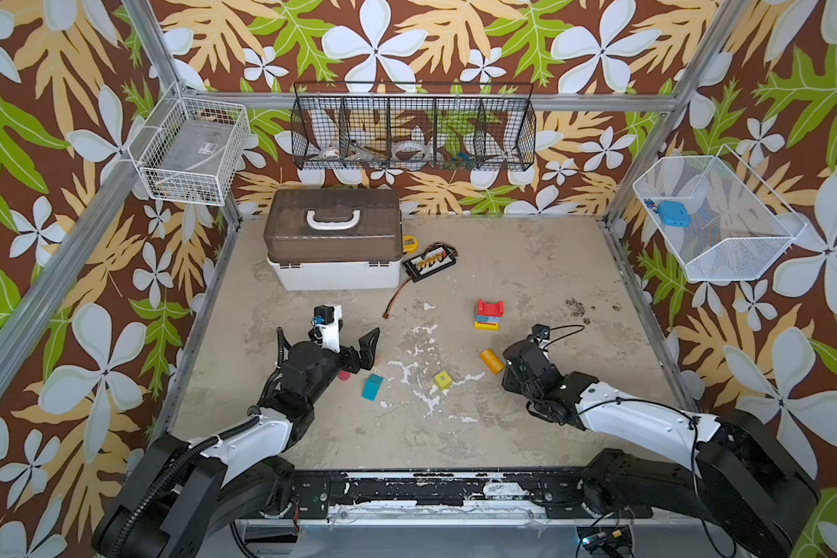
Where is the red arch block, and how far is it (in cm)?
(483, 308), 95.1 cm
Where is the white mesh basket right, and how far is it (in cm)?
(737, 227), 78.6 cm
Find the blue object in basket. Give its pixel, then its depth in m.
(674, 213), 0.876 m
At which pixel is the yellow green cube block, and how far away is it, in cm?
(442, 379), 87.6 cm
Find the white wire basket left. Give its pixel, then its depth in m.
(190, 149), 0.873 m
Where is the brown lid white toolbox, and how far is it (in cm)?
(337, 240), 89.1 cm
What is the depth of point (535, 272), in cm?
110.1
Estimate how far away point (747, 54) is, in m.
0.777
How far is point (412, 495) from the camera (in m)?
0.764
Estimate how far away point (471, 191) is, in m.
1.190
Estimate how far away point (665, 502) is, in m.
0.548
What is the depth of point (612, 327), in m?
0.991
